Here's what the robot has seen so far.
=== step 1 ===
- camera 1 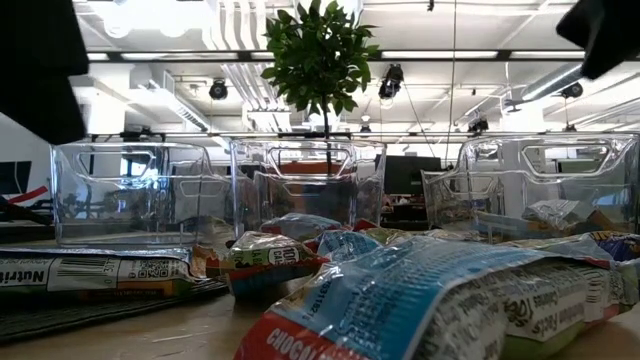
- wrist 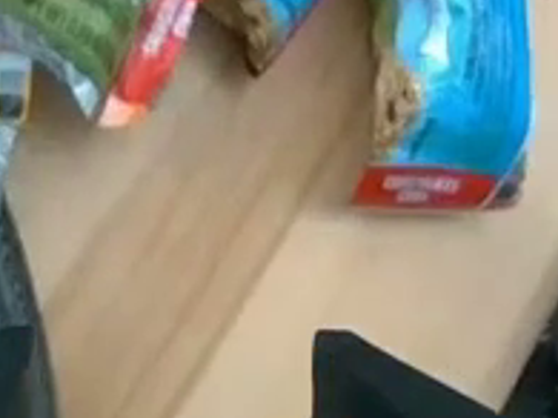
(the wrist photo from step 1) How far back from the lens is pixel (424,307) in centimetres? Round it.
21
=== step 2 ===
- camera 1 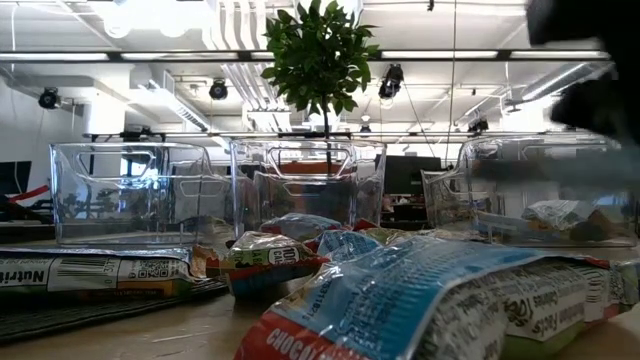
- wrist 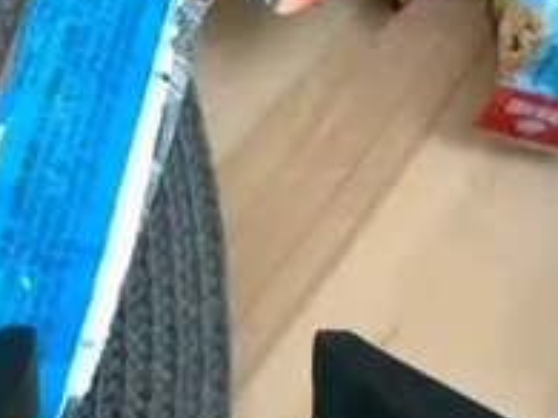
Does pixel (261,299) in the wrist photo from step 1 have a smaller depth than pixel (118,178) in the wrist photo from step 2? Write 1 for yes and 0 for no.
0
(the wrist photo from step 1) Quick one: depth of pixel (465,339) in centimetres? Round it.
21
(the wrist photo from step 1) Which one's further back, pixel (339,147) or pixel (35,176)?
pixel (339,147)
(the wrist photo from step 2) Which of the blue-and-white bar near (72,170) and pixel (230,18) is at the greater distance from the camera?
pixel (230,18)
